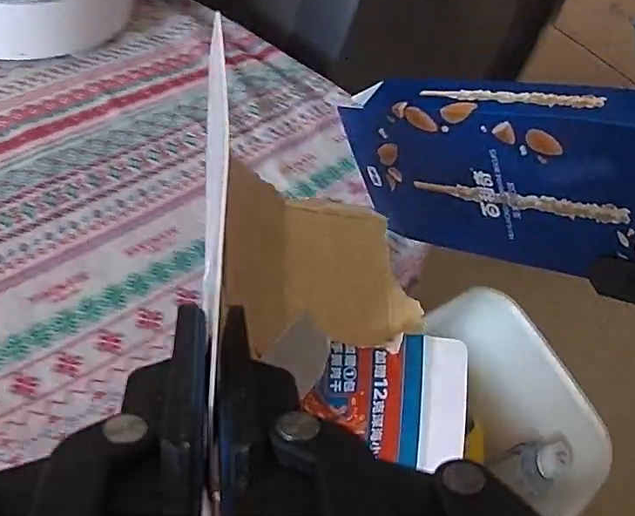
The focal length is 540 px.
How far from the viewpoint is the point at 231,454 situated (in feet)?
0.272

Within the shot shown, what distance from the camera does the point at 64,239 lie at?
1.055 ft

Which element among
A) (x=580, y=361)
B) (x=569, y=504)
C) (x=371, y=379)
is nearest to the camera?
(x=371, y=379)

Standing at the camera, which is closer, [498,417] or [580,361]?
[498,417]

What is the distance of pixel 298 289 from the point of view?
8.89 inches

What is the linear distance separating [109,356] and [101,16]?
0.308m

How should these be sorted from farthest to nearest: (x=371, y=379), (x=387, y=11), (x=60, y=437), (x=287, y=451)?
1. (x=387, y=11)
2. (x=60, y=437)
3. (x=371, y=379)
4. (x=287, y=451)

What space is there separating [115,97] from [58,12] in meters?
0.089

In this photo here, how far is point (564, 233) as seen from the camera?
21.5 cm

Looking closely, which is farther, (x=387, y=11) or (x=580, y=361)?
(x=580, y=361)

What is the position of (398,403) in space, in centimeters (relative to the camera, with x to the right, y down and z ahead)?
(3.7, 6.3, 22.6)

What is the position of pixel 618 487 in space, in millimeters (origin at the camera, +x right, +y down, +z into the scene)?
(501, 378, 713)

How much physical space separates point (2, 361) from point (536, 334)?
17.00 inches

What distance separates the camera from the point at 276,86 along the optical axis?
1.582 feet

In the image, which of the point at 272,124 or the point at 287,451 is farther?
the point at 272,124

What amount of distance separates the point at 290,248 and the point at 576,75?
3.327 feet

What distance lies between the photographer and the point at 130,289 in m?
0.316

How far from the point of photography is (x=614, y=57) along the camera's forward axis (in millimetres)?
923

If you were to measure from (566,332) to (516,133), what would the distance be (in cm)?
79.6

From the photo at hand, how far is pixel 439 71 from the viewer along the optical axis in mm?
848

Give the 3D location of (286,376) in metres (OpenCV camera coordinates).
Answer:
(-0.006, 0.024, 0.106)

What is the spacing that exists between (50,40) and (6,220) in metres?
0.181

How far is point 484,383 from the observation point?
52.5 centimetres
